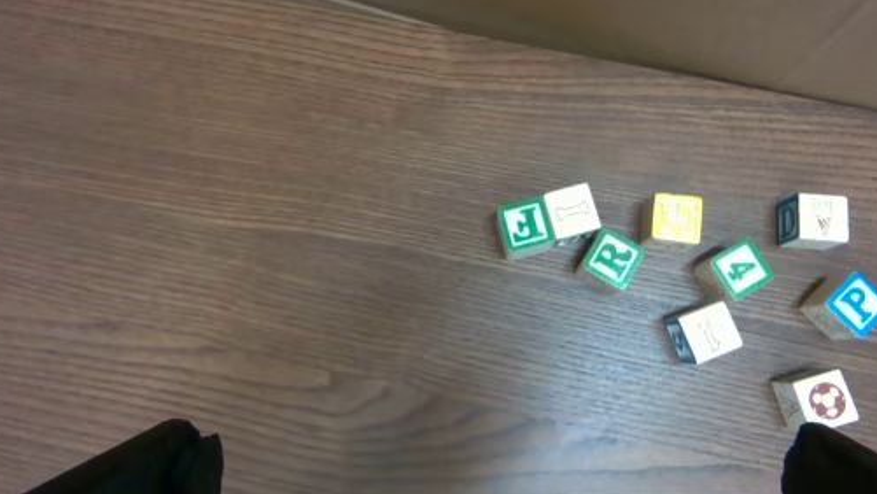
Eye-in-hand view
More than 16 mm wide: is that true of the yellow cube @ 673,211? Return a boolean.
Answer: true
what is distance of the yellow cube @ 673,211 to the camera
(Unit: millimeters)
Answer: 356 mm
